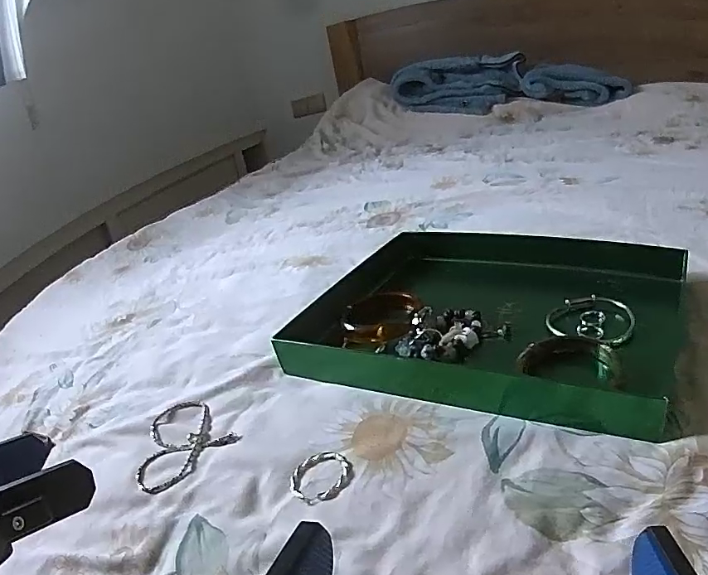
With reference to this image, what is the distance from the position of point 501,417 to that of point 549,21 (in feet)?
5.775

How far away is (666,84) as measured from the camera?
131.9 centimetres

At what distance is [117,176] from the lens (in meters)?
1.652

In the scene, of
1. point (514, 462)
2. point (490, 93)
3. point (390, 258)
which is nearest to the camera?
point (514, 462)

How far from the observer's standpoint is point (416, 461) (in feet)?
0.940

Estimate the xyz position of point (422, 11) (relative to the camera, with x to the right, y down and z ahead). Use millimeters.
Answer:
(192, -1091, 1789)

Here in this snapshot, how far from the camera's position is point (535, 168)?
866 mm

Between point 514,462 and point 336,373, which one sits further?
point 336,373

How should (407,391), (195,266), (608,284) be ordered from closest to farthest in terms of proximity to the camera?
(407,391) → (608,284) → (195,266)

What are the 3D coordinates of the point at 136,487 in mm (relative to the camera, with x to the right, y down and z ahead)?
(-173, 138, 344)

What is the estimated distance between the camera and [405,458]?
0.291 meters

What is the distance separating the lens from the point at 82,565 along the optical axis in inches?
11.36

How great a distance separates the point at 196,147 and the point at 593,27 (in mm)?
1549

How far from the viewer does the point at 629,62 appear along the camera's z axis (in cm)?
150.3

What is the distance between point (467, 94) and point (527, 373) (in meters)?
1.377

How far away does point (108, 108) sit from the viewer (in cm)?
158.5

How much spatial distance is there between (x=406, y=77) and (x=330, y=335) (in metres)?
1.329

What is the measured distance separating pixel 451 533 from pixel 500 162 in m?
0.840

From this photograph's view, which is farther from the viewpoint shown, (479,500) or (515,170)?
(515,170)

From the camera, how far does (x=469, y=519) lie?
0.235m

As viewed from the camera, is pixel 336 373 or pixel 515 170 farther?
pixel 515 170

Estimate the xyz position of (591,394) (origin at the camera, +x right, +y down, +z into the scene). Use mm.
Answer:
(133, 58, 261)

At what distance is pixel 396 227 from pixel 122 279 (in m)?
0.507
